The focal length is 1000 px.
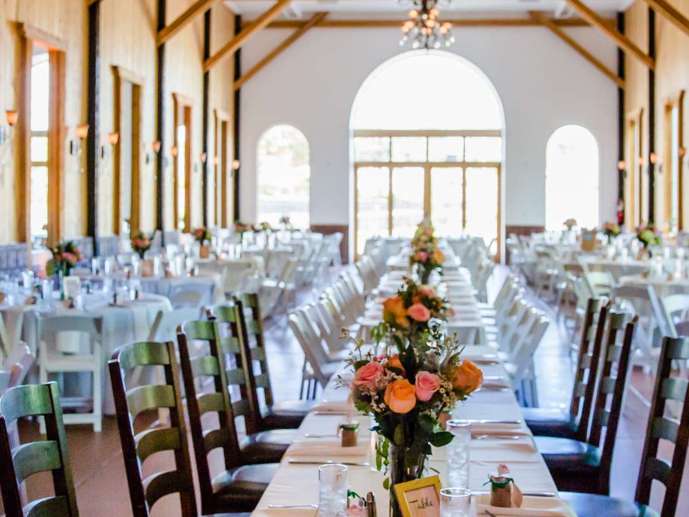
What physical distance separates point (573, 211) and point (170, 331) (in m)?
15.5

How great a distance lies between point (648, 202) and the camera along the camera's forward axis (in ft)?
64.4

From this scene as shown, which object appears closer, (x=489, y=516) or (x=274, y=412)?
(x=489, y=516)

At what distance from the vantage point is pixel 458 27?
71.9 ft

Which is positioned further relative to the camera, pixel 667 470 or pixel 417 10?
pixel 417 10

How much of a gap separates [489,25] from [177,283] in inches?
543

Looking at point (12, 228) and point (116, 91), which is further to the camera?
point (116, 91)

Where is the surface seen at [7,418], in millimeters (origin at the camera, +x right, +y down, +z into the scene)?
(-828, 391, 2495)

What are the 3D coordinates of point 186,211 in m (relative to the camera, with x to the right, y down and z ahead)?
(-2.95, -0.89, 18.78)

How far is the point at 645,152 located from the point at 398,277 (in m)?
11.4

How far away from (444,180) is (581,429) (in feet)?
60.3

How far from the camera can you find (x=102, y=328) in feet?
23.8

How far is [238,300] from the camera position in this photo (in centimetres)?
515

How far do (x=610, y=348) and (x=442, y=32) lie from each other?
32.0 feet

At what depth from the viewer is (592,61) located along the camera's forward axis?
70.9 feet

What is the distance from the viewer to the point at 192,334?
4.39 metres

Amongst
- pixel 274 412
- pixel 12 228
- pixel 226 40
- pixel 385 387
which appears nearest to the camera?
pixel 385 387

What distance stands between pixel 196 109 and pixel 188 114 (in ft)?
1.32

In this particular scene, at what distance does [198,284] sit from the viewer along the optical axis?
964 cm

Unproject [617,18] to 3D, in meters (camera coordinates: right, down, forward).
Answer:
(5.96, -5.24, 21.64)

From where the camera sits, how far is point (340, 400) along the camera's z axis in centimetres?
438

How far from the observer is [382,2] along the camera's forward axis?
70.3ft

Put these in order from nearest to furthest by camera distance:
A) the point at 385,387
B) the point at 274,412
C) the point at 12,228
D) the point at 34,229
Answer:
1. the point at 385,387
2. the point at 274,412
3. the point at 12,228
4. the point at 34,229
